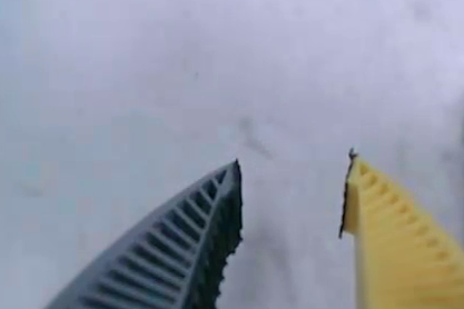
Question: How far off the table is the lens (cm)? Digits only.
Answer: 16

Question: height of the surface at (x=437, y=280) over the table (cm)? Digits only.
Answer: 7

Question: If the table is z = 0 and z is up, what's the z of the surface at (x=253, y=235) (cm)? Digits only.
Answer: 0

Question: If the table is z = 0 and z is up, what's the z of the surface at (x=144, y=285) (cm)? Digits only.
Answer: 8

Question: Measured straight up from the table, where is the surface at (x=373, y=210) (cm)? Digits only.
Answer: 5

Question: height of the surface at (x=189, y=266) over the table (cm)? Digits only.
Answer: 7

